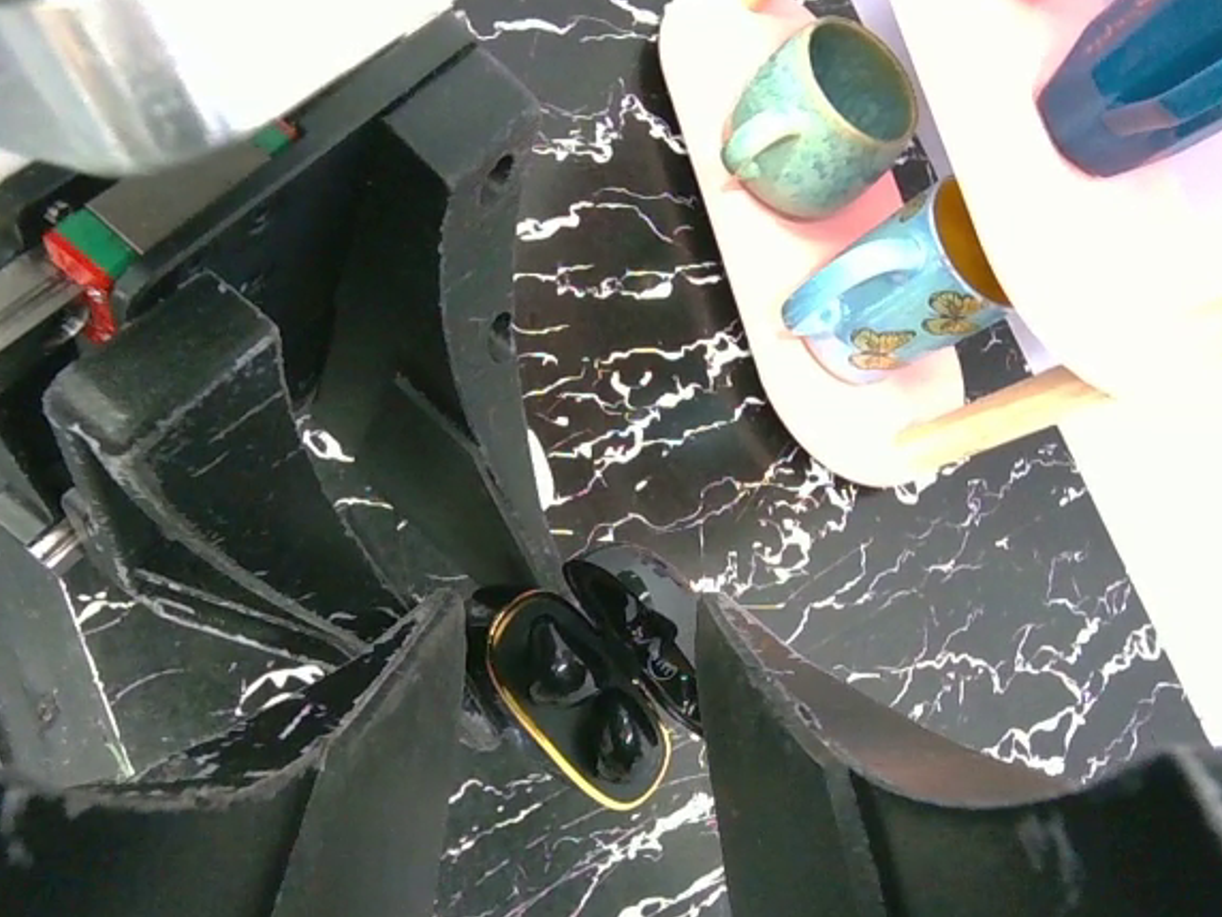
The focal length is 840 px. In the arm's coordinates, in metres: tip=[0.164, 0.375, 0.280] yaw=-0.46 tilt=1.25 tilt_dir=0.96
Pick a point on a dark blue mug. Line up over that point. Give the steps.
Dark blue mug: at (1156, 78)
Going straight down, the gripper lands at: (545, 619)
Gap right in the picture ~ 0.287 m
Gap up in the picture ~ 0.264 m
Picture right, in the arm's axes = (cos(yaw), sin(yaw)) = (cos(-0.46), sin(-0.46)) = (0.896, -0.444)
Picture up, in the arm's axes = (-sin(yaw), cos(yaw)) = (0.444, 0.896)
Move = gap right * picture right + gap up * picture up = 0.287 * (0.896, -0.444) + 0.264 * (0.444, 0.896) = (0.374, 0.109) m
Goal = tip + move = (0.164, 0.375) + (0.374, 0.109) = (0.538, 0.484) m
Length of the move = sqrt(0.374**2 + 0.109**2) = 0.390 m
Lined up already (within 0.02 m)? 0.390 >= 0.02, so no
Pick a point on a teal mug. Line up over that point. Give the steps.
Teal mug: at (823, 120)
Going straight down, the gripper lands at: (545, 619)
Gap right in the picture ~ 0.227 m
Gap up in the picture ~ 0.335 m
Picture right, in the arm's axes = (cos(yaw), sin(yaw)) = (cos(-0.46), sin(-0.46)) = (0.896, -0.444)
Picture up, in the arm's axes = (-sin(yaw), cos(yaw)) = (0.444, 0.896)
Move = gap right * picture right + gap up * picture up = 0.227 * (0.896, -0.444) + 0.335 * (0.444, 0.896) = (0.352, 0.199) m
Goal = tip + move = (0.164, 0.375) + (0.352, 0.199) = (0.516, 0.574) m
Length of the move = sqrt(0.352**2 + 0.199**2) = 0.404 m
Lined up already (within 0.02 m)? 0.404 >= 0.02, so no
